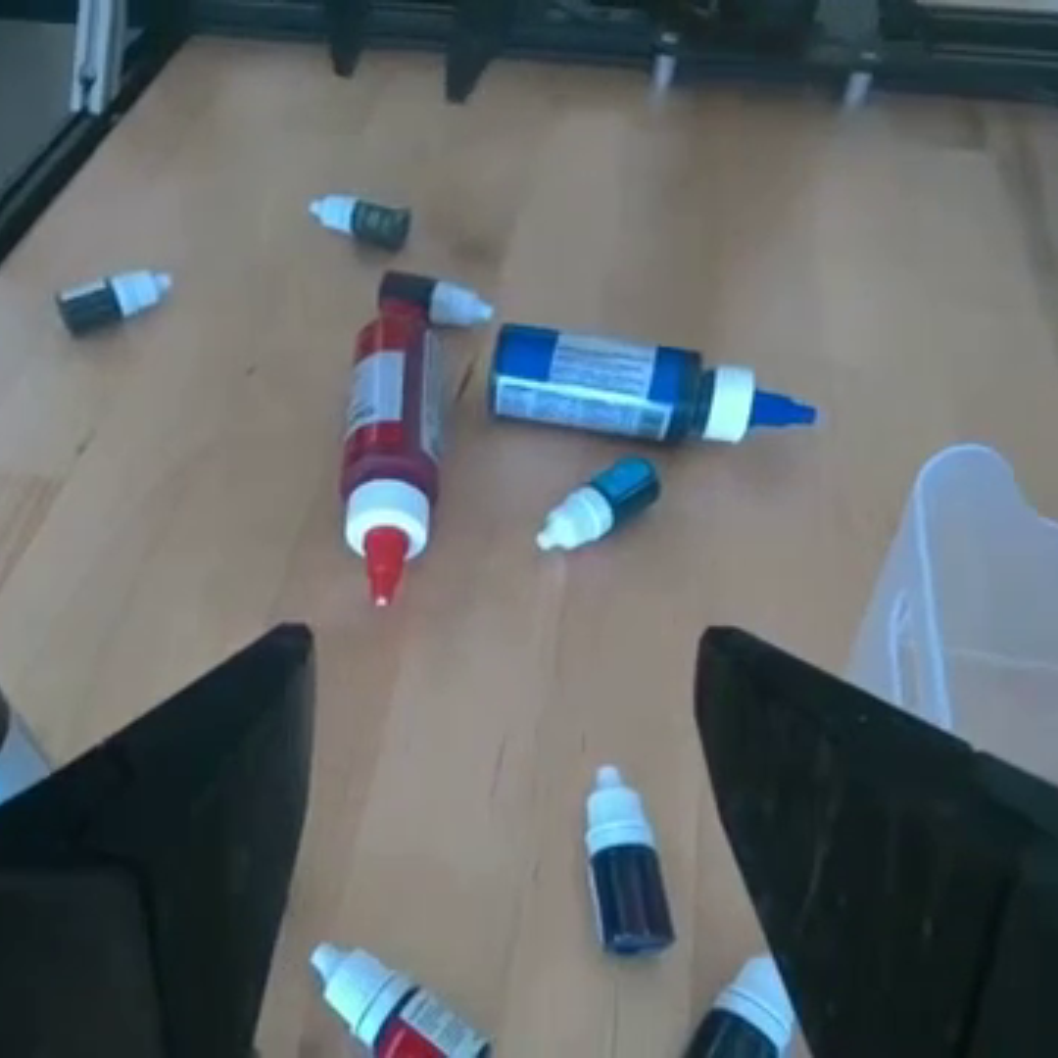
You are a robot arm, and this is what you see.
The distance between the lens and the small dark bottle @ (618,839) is 25.2 cm.
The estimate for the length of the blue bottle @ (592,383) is 11.6 cm.
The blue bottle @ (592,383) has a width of 3.4 cm.
